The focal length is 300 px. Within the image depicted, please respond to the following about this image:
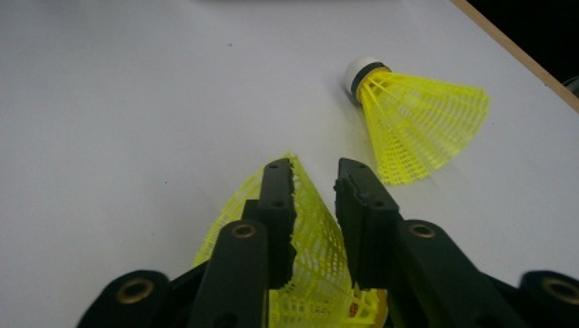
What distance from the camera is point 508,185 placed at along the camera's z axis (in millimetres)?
204

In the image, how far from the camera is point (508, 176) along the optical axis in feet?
0.684

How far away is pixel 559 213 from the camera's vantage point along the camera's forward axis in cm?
20.4

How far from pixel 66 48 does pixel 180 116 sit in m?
0.069

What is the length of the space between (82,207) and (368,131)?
154mm

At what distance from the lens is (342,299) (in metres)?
0.086

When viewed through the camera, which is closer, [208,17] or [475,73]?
[208,17]

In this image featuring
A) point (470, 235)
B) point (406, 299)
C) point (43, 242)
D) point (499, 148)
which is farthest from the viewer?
point (499, 148)

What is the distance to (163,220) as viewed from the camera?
123mm

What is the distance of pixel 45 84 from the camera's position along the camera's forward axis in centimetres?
13.9

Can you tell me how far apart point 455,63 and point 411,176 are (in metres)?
0.156

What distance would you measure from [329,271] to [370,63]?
0.451ft

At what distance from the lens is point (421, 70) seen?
24.5cm

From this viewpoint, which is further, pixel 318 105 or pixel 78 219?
pixel 318 105

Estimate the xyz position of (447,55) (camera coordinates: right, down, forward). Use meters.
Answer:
(0.146, -0.100, 0.272)

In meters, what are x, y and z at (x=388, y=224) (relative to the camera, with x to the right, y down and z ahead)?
(0.025, 0.015, 0.073)

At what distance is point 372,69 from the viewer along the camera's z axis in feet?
0.587
